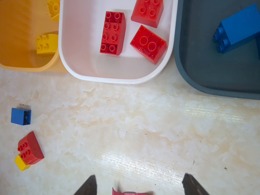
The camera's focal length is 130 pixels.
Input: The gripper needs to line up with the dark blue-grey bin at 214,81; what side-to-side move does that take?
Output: 114 mm right
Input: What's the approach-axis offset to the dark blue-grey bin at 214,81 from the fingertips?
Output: roughly 129 mm
